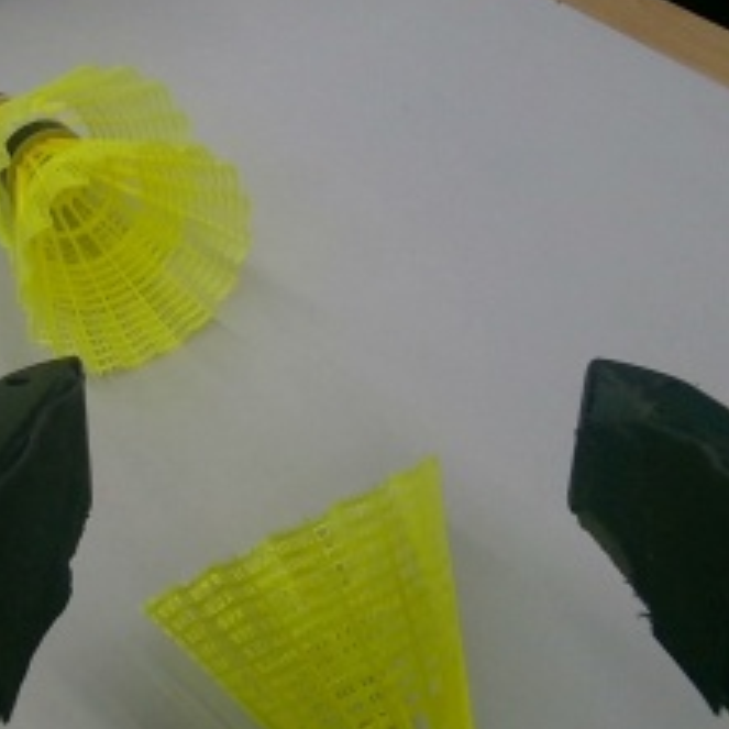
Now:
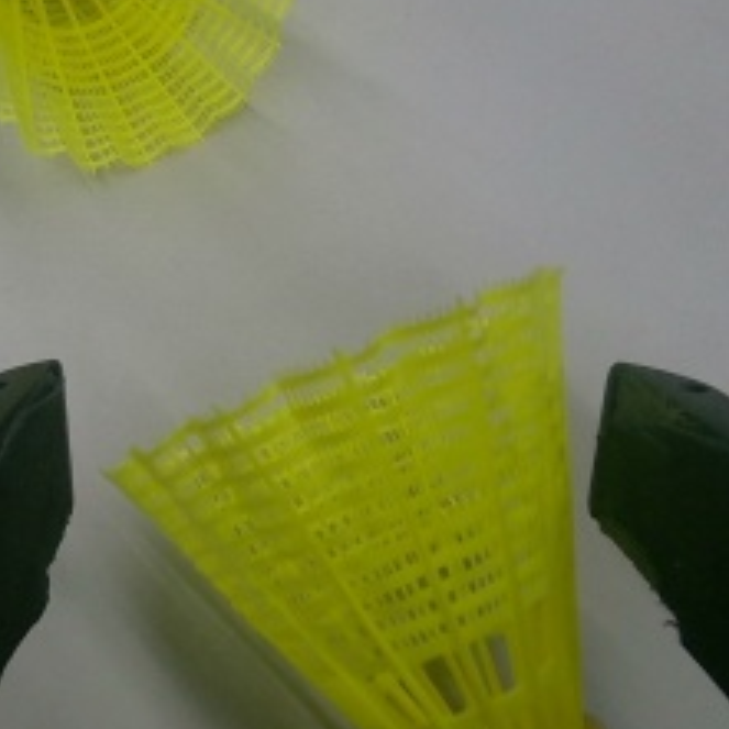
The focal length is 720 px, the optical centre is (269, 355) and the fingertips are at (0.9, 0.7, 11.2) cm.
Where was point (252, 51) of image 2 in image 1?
[217, 282]
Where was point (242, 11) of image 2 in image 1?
[210, 254]
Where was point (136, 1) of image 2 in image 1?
[129, 244]
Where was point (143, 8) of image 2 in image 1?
[134, 248]
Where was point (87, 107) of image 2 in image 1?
[93, 324]
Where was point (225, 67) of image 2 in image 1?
[198, 292]
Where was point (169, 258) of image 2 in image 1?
[161, 440]
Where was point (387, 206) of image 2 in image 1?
[322, 396]
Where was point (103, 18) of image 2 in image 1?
[104, 255]
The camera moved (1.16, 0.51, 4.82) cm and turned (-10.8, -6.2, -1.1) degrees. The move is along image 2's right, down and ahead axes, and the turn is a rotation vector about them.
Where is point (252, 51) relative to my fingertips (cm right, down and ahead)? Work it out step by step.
Match in image 1: (217, 282)
Lens distortion: small
Without the rotation = (217, 282) rotated by (10.8, 6.2, 1.1) degrees = (298, 140)
Disparity in y = 140 - 51 = 89 px
Pixels from centre = 140 - 355 = -215 px
Depth = (focal length * move down - pixels from centre * move ahead) / disparity = (720 * 0.51 - (-215) * 4.82) / 89 = (367.2 - (-1036.3)) / 89 = 1403.5 / 89 = 15.8 cm
Right of the camera = (x - centre x) * depth / focal length = (252 - 269) * 15.8 / 720 = -0.4 cm
Down from the camera = (y - centre y) * depth / focal length = (51 - 355) * 15.8 / 720 = -6.7 cm
Offset = (right, down, depth) - fingertips = (-0.4, -6.7, 15.8) - (0.9, 0.7, 11.2) = (-1.3, -7.4, 4.6) cm
Between the fingers? no
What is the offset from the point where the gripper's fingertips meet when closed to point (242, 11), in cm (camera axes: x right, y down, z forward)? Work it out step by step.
Match in image 1: (210, 254)
Lens distortion: small
Without the rotation = (210, 254) rotated by (10.8, 6.2, 1.1) degrees = (291, 110)
Disparity in y = 110 - 11 = 99 px
Pixels from centre = 110 - 355 = -245 px
Depth = (focal length * move down - pixels from centre * move ahead) / disparity = (720 * 0.51 - (-245) * 4.82) / 99 = (367.2 - (-1180.9)) / 99 = 1548.1 / 99 = 15.6 cm
Right of the camera = (x - centre x) * depth / focal length = (242 - 269) * 15.6 / 720 = -0.6 cm
Down from the camera = (y - centre y) * depth / focal length = (11 - 355) * 15.6 / 720 = -7.5 cm
Offset = (right, down, depth) - fingertips = (-0.6, -7.5, 15.6) - (0.9, 0.7, 11.2) = (-1.5, -8.2, 4.4) cm
Between the fingers? no
